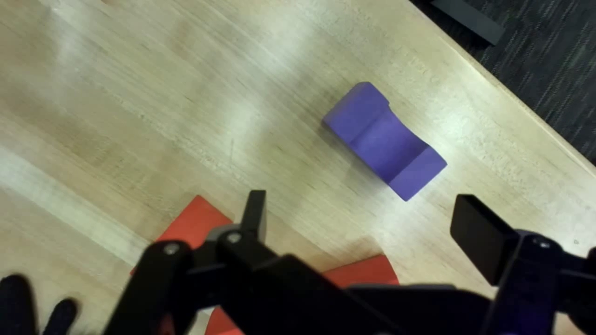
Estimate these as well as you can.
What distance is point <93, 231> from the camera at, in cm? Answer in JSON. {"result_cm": 27.2}
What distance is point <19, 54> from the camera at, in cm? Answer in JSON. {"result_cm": 24.1}
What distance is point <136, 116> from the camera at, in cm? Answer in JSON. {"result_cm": 25.2}
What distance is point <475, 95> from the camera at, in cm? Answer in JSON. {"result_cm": 25.1}
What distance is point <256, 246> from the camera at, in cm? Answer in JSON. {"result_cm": 10.9}
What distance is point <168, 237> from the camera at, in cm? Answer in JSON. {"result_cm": 24.5}
